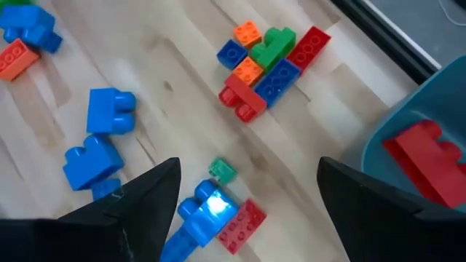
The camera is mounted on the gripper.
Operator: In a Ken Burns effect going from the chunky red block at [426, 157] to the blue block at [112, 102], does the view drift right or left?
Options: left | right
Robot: left
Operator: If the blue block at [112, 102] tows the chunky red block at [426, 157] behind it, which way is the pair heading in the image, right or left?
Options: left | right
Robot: left
